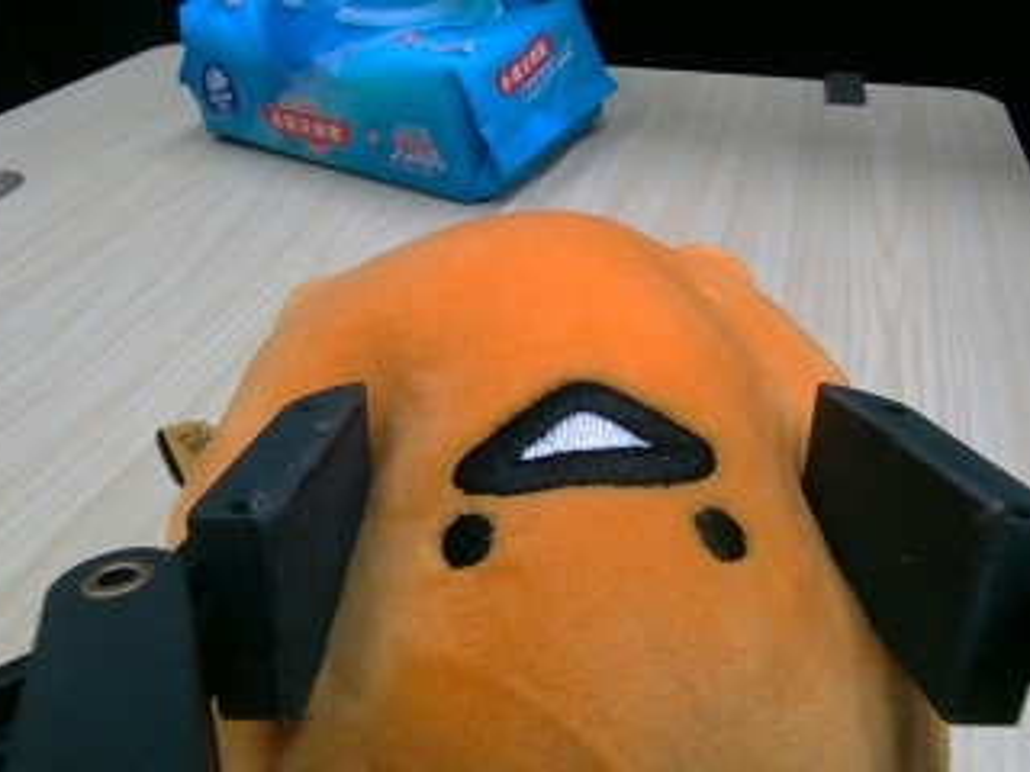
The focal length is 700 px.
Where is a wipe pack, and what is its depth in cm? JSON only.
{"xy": [394, 82], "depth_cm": 30.3}
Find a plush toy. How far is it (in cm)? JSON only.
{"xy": [587, 323], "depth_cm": 9.3}
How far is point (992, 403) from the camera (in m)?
0.22
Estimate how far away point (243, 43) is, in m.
0.34
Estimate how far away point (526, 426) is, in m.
0.09
